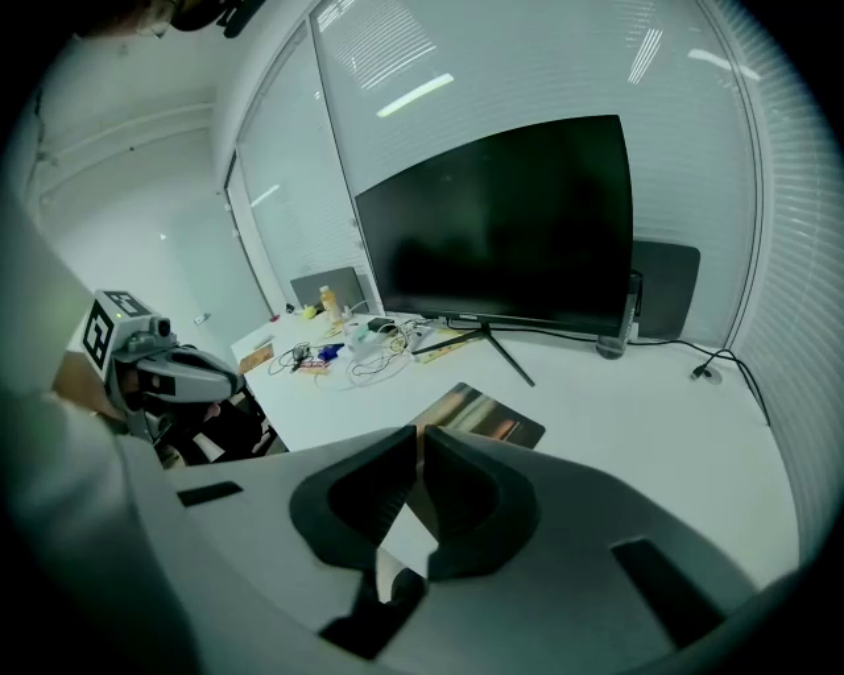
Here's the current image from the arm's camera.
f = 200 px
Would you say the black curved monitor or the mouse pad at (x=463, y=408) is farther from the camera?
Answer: the mouse pad
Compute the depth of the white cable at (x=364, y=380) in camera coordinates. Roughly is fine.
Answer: about 52cm
